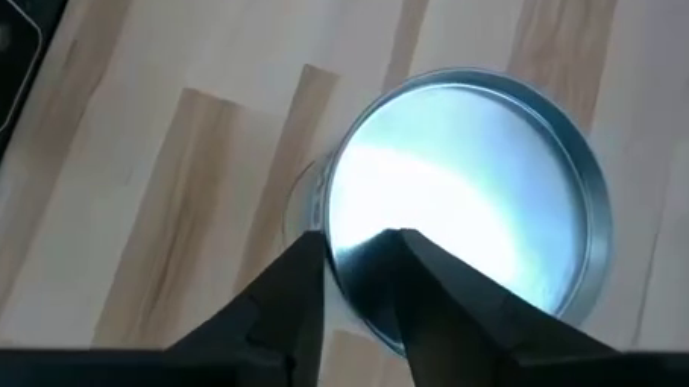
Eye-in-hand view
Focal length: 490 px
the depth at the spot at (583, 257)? The depth is 0.123 metres.
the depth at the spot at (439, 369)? The depth is 0.085 metres.
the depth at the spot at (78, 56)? The depth is 0.178 metres.
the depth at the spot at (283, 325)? The depth is 0.066 metres.
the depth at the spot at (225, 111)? The depth is 0.187 metres.
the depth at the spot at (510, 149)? The depth is 0.123 metres.
